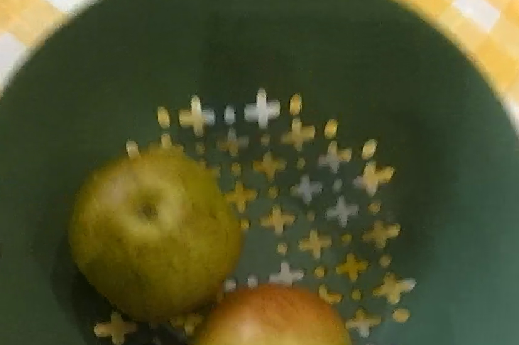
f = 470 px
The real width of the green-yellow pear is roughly 5.7 cm.
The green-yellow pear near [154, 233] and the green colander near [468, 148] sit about 12.3 cm from each other.
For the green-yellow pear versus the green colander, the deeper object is the green colander.
